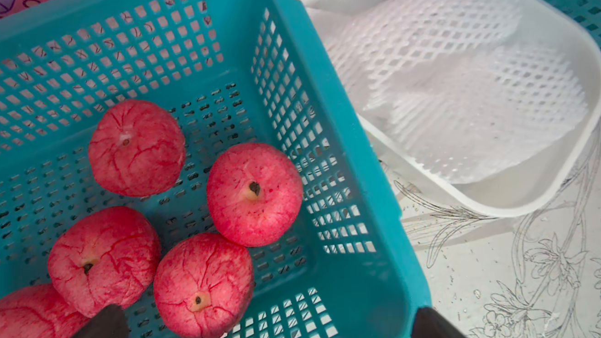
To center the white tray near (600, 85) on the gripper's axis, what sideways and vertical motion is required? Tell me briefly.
I'd say 23.8 cm right and 2.7 cm up.

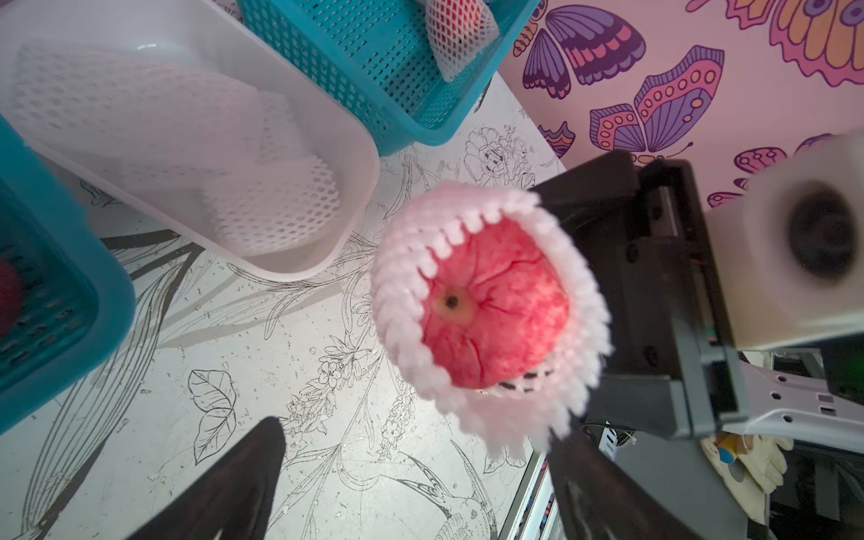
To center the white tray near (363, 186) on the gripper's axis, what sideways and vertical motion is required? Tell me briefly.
I'd say 5.0 cm left and 2.2 cm up.

